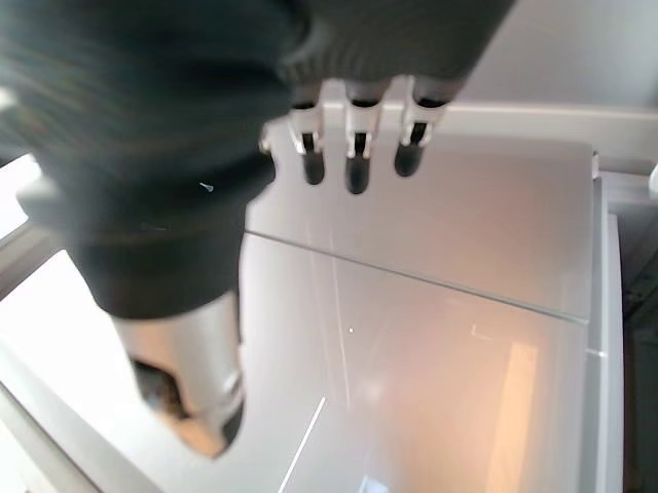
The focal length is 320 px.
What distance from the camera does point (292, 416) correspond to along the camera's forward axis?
45.7cm

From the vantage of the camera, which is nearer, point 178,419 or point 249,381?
point 178,419

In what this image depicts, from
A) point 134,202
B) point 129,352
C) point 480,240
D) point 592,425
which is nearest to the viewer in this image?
point 134,202

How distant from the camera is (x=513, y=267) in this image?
0.583 metres

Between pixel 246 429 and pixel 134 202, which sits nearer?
pixel 134 202

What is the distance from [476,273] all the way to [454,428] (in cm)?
27.8

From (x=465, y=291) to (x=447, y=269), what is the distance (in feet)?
0.174

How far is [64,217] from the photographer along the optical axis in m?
0.066

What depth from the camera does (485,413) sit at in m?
0.423

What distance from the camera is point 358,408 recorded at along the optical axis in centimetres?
44.9

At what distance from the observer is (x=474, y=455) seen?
39.2 cm

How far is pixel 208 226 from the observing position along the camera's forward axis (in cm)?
7.5

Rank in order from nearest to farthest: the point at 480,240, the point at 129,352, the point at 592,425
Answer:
the point at 129,352
the point at 592,425
the point at 480,240

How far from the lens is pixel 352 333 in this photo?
533 mm

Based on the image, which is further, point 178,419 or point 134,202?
point 178,419

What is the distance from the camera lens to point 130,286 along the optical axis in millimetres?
77

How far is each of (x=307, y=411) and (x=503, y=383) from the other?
27.2cm

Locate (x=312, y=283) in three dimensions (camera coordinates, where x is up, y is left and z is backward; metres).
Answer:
(-0.042, 0.002, -0.621)

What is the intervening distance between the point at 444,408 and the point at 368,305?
0.640 feet

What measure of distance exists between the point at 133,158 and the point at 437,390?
18.99 inches

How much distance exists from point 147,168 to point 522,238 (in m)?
0.712

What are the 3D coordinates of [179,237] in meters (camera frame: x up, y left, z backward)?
(0.006, 0.030, -0.073)

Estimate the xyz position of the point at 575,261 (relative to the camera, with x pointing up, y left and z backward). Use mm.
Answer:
(2, -465, -577)
